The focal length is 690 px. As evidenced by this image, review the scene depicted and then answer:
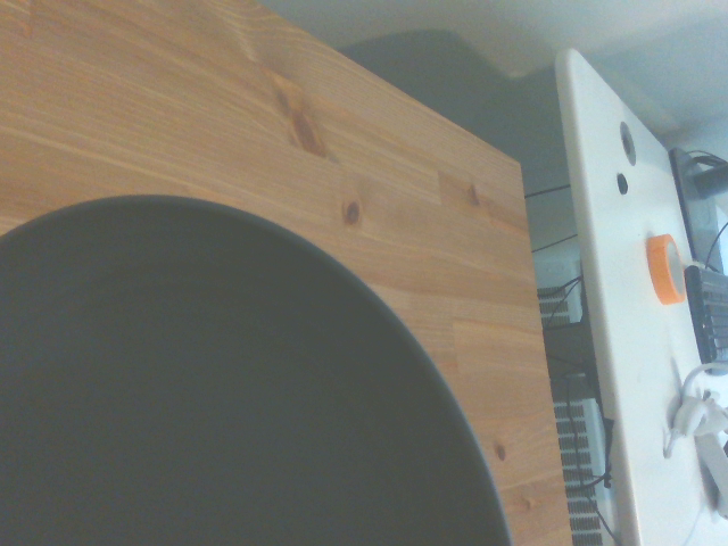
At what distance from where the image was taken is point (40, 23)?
11.73 inches

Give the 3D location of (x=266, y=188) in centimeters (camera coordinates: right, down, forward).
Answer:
(-5.3, -5.3, 38.9)

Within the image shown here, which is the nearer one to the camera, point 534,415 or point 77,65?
point 77,65

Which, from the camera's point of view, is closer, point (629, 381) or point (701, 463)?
point (629, 381)

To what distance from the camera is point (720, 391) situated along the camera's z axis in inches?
37.03

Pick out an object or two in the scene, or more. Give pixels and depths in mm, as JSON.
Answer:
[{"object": "orange tape roll", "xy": [663, 267], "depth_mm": 865}, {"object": "white desk", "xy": [614, 284], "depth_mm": 757}]

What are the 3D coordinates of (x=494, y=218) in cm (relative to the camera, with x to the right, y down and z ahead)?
(11.8, -5.5, 61.1)

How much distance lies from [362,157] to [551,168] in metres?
0.776

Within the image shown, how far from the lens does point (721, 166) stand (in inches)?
43.99

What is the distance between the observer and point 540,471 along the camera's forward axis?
1.921ft

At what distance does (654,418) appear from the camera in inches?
30.48

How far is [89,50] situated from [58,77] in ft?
0.077

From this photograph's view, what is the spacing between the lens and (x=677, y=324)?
917 mm

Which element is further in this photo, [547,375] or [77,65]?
[547,375]

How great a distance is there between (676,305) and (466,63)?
16.95 inches

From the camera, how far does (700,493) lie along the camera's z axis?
2.800 ft

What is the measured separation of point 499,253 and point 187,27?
34.1 centimetres

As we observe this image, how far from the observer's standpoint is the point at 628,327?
764 mm
